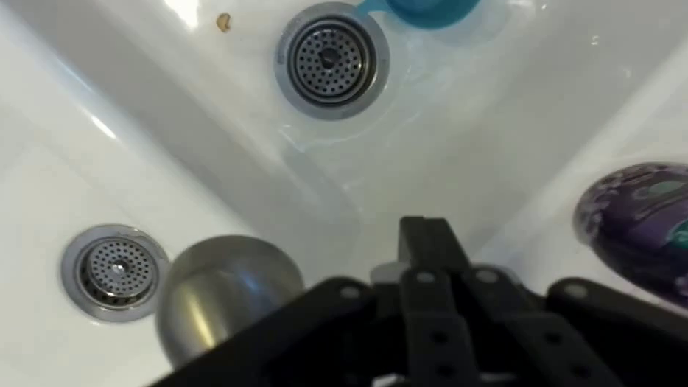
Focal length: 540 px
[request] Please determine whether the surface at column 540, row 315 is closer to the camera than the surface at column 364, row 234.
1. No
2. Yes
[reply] 2
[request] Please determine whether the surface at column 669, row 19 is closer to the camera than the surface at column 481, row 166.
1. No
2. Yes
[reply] 2
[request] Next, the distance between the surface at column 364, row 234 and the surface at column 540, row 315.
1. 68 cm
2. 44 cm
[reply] 2
